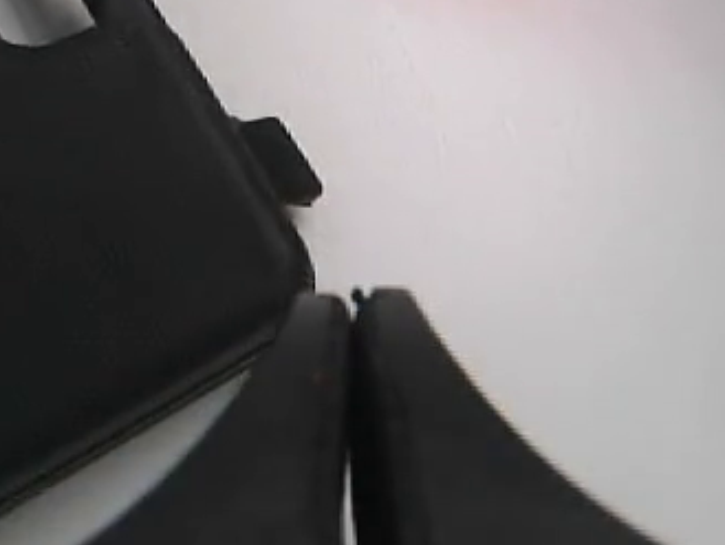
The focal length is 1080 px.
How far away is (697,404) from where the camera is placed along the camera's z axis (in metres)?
0.30

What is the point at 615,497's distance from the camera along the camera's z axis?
29.1 centimetres

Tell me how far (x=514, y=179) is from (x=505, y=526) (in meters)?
0.24

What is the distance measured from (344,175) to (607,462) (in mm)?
102

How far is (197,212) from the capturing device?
0.24m

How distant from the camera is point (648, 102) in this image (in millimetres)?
318

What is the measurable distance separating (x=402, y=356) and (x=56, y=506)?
7.66 inches

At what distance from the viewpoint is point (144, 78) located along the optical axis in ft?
0.79

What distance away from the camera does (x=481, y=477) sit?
0.08 m

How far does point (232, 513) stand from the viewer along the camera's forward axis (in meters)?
0.07

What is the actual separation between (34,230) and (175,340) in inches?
1.52

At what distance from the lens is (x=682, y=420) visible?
29.8cm

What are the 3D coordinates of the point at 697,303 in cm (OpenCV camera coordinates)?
(9.2, 0.8, 30.6)

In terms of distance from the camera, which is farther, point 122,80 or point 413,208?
point 413,208

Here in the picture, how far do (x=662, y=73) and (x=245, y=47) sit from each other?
0.407 ft

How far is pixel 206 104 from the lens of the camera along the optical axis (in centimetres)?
24.5

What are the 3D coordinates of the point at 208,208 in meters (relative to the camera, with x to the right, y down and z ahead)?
(-0.034, -0.014, 0.236)

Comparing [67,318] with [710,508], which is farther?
[710,508]

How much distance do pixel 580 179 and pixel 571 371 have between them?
0.05 metres

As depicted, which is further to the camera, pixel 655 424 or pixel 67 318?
pixel 655 424

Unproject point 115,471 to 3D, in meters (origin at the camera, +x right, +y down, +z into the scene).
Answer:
(-0.061, 0.048, 0.275)
